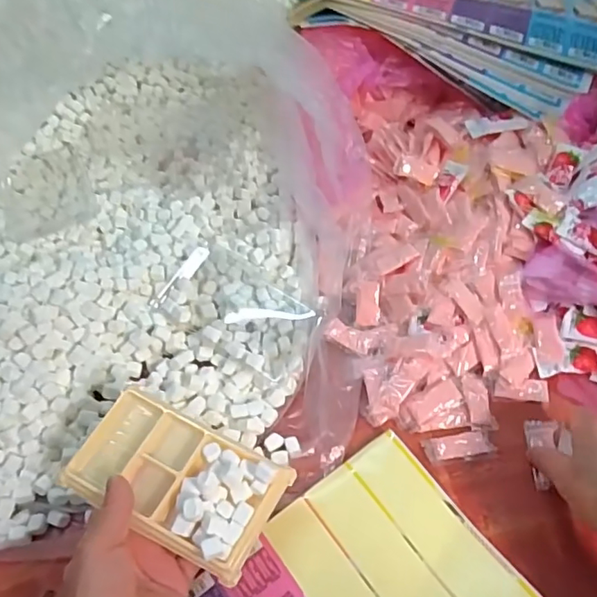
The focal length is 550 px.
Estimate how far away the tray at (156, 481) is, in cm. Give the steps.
Endpoints: (91, 433), (263, 529)
Physical span ~ 13.0 cm
Span in the image = sqrt((263 - 91)**2 + (529 - 433)**2) = 197 px
Depth = focal length * physical span / span in the image = 550 * 13.0 / 197 = 36.3 cm
